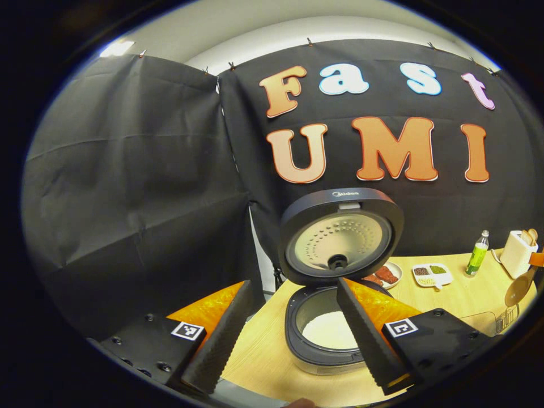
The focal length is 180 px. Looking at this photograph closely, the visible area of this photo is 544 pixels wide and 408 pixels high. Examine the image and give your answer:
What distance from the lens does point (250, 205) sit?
1.101 metres

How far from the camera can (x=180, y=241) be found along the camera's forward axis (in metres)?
0.666

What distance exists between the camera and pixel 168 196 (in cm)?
64.8

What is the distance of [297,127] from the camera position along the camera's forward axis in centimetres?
80.6

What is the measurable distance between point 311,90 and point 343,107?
20.7 cm

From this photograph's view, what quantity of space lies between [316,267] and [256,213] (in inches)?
30.62

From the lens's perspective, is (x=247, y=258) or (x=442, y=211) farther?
(x=247, y=258)

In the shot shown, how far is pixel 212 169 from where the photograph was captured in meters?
0.887

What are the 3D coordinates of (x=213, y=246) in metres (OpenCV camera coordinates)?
(-0.290, 0.235, 0.832)

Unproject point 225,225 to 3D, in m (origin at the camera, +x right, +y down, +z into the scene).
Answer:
(-0.245, 0.125, 0.917)

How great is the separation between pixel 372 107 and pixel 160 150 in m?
0.913

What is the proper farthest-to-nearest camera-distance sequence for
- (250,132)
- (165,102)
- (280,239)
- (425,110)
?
1. (250,132)
2. (165,102)
3. (425,110)
4. (280,239)

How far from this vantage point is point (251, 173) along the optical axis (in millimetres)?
1043

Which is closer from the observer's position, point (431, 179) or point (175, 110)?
point (431, 179)

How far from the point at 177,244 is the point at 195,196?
0.255 meters

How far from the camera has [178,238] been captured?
658 mm

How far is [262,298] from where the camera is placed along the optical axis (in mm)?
1198
